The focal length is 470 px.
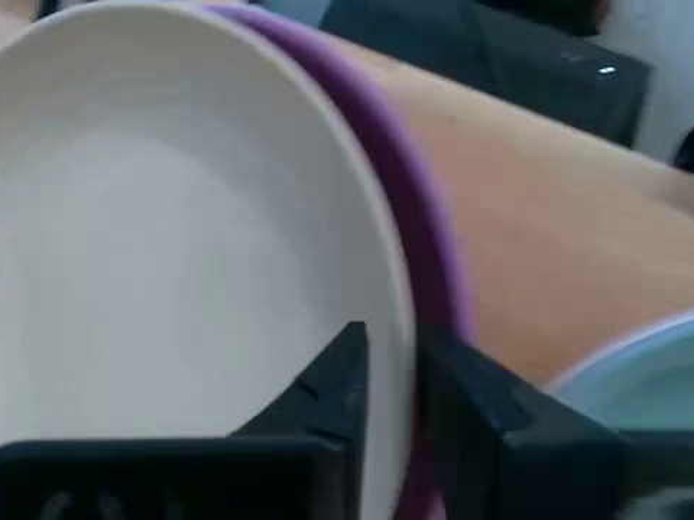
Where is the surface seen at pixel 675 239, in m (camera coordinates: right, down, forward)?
(0.093, -0.006, 0.131)

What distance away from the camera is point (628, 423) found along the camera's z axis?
0.122 metres

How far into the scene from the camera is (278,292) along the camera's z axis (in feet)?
0.443

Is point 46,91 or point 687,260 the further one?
point 46,91

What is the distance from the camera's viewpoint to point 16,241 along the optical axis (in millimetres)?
170

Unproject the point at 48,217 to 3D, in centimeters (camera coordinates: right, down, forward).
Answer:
(-10.6, -1.5, 16.6)

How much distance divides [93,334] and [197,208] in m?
0.060

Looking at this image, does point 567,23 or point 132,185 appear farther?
point 567,23

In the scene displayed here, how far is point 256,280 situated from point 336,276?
2.8 centimetres

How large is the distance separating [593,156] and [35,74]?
264 millimetres

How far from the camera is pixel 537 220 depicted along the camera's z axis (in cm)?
14.4

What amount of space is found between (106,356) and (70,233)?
45 millimetres

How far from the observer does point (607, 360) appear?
0.111 meters

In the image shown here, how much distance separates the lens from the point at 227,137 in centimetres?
13.7

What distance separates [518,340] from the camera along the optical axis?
5.74 inches

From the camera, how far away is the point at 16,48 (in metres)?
0.143

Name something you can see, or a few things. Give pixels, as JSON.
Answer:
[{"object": "purple plate", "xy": [402, 217]}]

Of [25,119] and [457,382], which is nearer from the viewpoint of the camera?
[457,382]
